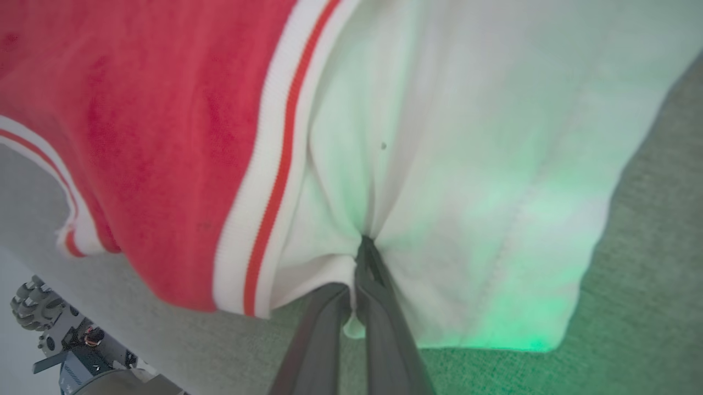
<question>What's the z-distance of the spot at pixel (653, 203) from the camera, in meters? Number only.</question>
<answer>0.064</answer>
